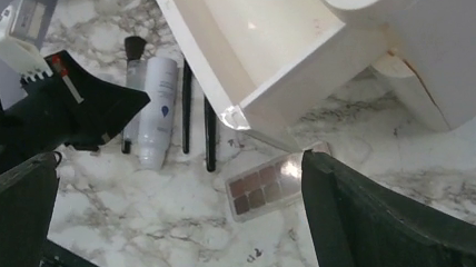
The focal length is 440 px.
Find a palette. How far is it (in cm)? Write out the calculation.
Position in the image: (269, 187)
Edge pixels: (261, 166), (276, 208)
Size in pixels = √((276 - 261)² + (208 - 166)²) = 45 px
Real size ≈ 5.0 cm
Distance = focal length × real size / size in pixels = 440 × 5.0 / 45 = 48.9 cm
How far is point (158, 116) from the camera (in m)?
0.589
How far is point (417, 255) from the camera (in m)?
0.071
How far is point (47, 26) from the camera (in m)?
0.963
